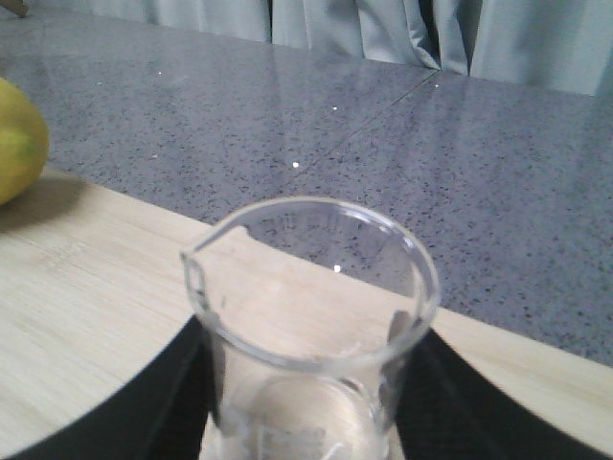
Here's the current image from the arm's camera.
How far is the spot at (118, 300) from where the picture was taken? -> Roughly 170 mm.
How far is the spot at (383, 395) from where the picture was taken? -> Roughly 94 mm.
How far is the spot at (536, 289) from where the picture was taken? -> Roughly 199 mm.
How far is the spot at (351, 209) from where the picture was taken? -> Roughly 105 mm.
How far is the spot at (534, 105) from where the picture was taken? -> Roughly 377 mm.
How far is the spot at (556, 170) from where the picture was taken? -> Roughly 288 mm.
